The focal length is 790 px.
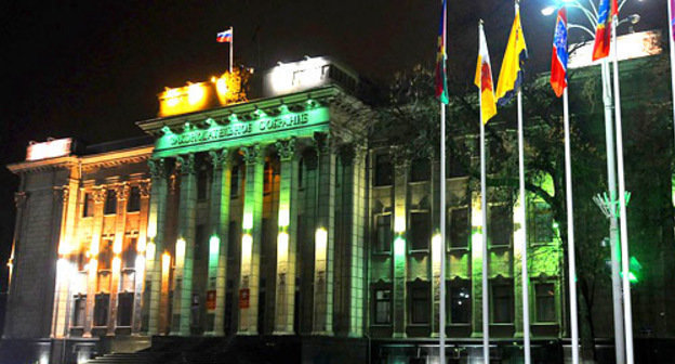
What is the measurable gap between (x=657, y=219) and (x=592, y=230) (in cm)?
273

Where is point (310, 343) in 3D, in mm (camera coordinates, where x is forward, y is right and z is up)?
(41969, -1403, -8559)

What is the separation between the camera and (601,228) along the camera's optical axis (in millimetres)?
33844

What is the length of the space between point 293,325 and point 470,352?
34.3ft

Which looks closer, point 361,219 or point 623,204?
point 623,204

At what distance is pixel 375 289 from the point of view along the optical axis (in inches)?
1818

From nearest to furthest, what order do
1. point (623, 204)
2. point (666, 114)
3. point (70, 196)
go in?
point (623, 204) → point (666, 114) → point (70, 196)

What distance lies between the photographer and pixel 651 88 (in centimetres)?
3519

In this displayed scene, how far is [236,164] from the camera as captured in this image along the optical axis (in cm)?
5062

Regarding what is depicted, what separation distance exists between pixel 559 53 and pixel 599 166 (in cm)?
1085

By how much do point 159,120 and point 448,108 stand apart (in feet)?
76.9

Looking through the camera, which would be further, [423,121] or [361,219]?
[361,219]

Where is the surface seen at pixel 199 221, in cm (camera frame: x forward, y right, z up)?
(5291, -920, -263)

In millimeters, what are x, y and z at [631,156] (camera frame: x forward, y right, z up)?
(32219, 11933, 1033)

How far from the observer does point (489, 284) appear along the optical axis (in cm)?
4250

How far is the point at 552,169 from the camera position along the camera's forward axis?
31.9 meters

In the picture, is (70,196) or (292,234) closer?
(292,234)

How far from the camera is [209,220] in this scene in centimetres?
5094

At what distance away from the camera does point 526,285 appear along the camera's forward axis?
22812 millimetres

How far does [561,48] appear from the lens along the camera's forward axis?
74.7 feet

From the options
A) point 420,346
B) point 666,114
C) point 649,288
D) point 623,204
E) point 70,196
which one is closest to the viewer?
point 623,204

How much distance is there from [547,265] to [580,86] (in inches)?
361

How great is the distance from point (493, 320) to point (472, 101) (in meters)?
12.4
